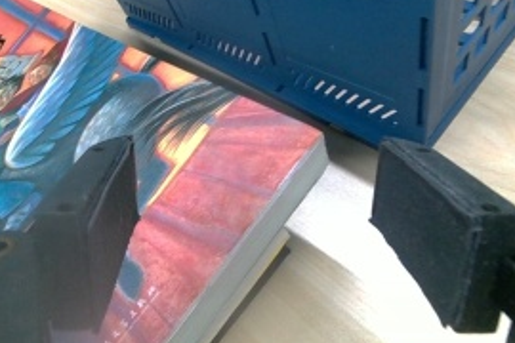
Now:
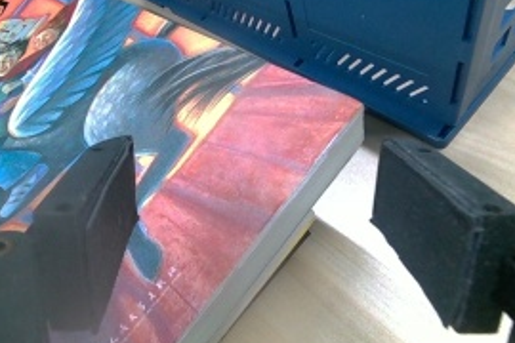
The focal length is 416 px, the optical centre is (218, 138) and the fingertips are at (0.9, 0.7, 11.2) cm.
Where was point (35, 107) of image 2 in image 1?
[29, 139]
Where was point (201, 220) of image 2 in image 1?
[178, 242]
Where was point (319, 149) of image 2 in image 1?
[282, 175]
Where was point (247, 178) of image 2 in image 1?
[218, 203]
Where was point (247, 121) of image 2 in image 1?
[219, 150]
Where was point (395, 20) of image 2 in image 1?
[361, 50]
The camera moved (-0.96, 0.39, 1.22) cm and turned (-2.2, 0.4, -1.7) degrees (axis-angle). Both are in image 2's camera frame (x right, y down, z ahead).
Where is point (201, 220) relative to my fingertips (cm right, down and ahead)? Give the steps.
In image 1: (178, 242)
Lens distortion: small
Without the rotation = (178, 242) rotated by (2.2, -0.4, 1.7) degrees = (173, 224)
Shift in x = 173 − 201 = -28 px
Pixels from centre = 173 − 218 = -45 px
Depth = (focal length × move right − pixels from centre × move ahead) ÷ shift = (416 × (-0.96) − (-45) × 1.22) ÷ (-28) = (-399.36 − (-54.9)) ÷ (-28) = -344.46 ÷ (-28) = 12.3 cm
Right of the camera = (x − centre x) × depth ÷ focal length = (201 − 218) × 12.3 ÷ 416 = -0.5 cm
Down from the camera = (y − centre y) × depth ÷ focal length = (220 − 138) × 12.3 ÷ 416 = 2.4 cm
From the fingertips = (right, down, depth) − fingertips = (-0.5, 2.4, 12.3) − (0.9, 0.7, 11.2) = (-1.4, 1.7, 1.1) cm
Would closing now pinch that exact spot? no
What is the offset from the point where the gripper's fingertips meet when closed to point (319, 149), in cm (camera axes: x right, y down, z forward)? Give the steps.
In image 1: (282, 175)
Lens distortion: small
Without the rotation = (282, 175) rotated by (2.2, -0.4, 1.7) degrees = (278, 161)
Shift in x = 278 − 319 = -41 px
Pixels from centre = 278 − 218 = 60 px
Depth = (focal length × move right − pixels from centre × move ahead) ÷ shift = (416 × (-0.96) − 60 × 1.22) ÷ (-41) = (-399.36 − 73.2) ÷ (-41) = -472.56 ÷ (-41) = 11.5 cm
Right of the camera = (x − centre x) × depth ÷ focal length = (319 − 218) × 11.5 ÷ 416 = 2.8 cm
Down from the camera = (y − centre y) × depth ÷ focal length = (149 − 138) × 11.5 ÷ 416 = 0.3 cm
From the fingertips = (right, down, depth) − fingertips = (2.8, 0.3, 11.5) − (0.9, 0.7, 11.2) = (1.9, -0.4, 0.3) cm
Would closing now pinch that exact spot? yes
